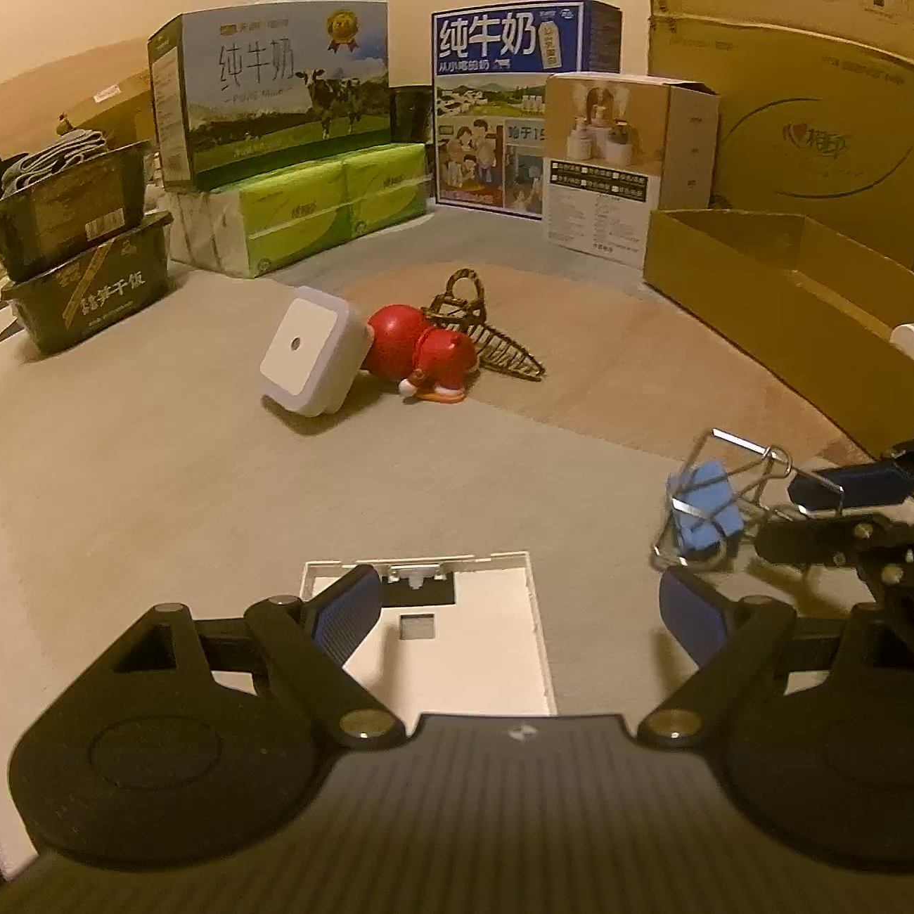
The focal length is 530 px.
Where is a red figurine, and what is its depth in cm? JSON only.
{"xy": [428, 360], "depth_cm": 27.6}
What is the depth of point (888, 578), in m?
0.118
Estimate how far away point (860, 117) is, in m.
0.360
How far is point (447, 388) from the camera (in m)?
0.286
